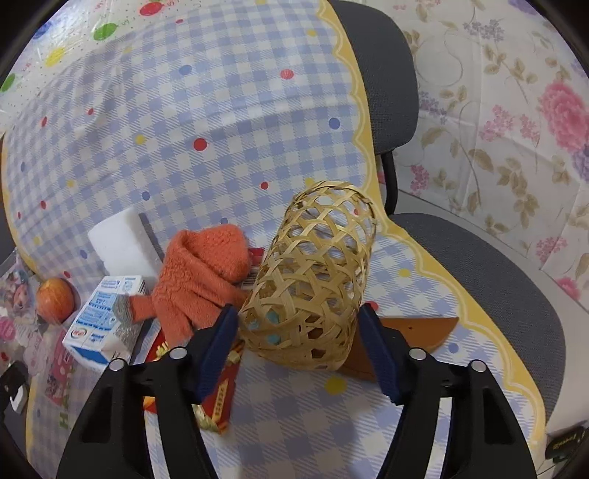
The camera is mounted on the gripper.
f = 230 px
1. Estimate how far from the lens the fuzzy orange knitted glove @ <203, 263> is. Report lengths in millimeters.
184 millimeters
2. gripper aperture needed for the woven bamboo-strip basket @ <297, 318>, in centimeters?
6.2 centimeters
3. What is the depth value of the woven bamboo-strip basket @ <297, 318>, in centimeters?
10.5 centimeters
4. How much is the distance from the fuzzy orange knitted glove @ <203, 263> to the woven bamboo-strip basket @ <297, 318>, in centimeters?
11.5 centimeters
